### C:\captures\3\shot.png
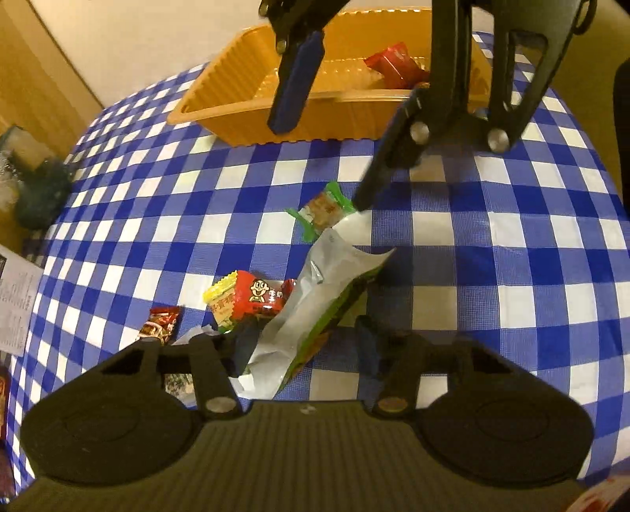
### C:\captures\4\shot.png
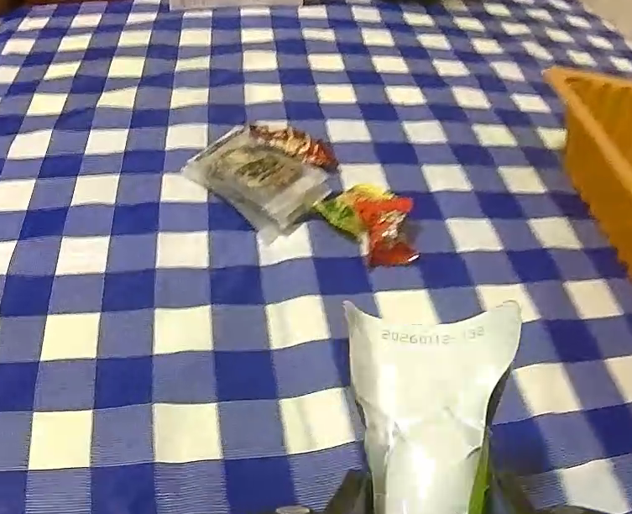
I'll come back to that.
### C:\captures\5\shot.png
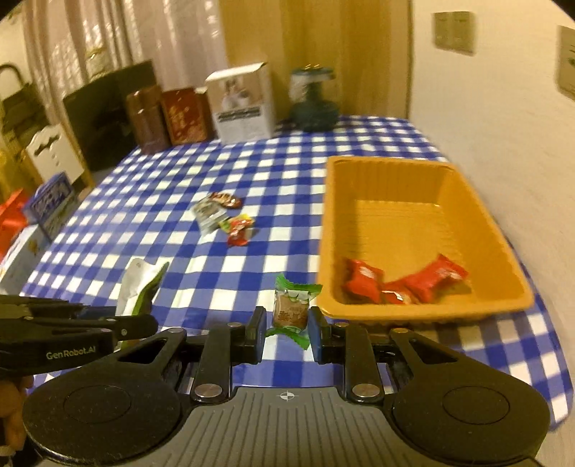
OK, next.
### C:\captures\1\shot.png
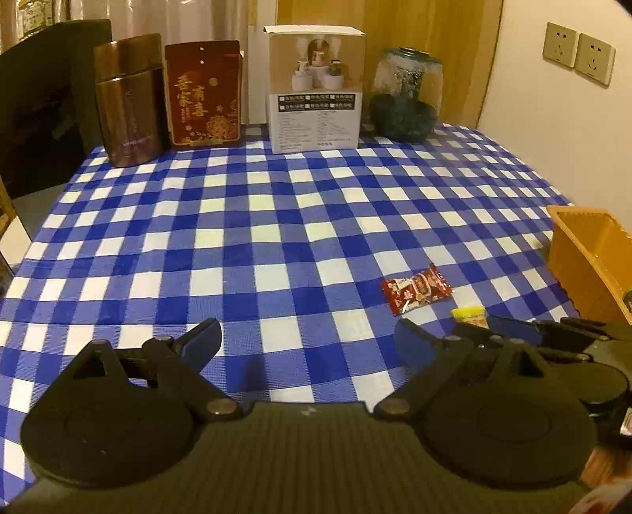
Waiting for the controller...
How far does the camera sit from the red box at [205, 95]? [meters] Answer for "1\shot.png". 0.360 m
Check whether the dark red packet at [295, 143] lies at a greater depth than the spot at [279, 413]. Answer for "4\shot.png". yes
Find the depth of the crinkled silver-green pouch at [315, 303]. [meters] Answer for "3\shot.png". 0.168 m
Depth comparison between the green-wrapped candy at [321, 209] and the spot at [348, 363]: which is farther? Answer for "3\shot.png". the green-wrapped candy at [321, 209]
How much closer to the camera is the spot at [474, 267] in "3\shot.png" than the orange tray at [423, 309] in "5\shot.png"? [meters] 0.027 m
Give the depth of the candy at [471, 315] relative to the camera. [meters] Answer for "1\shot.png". 0.215 m
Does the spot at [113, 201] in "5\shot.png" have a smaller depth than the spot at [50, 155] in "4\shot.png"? no
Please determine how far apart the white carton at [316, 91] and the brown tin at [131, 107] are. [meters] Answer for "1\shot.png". 0.263 m
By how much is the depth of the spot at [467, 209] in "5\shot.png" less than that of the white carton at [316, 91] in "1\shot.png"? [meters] 0.061 m
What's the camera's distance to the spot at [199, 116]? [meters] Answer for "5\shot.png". 0.616 m
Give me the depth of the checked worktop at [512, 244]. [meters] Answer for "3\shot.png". 0.163 m
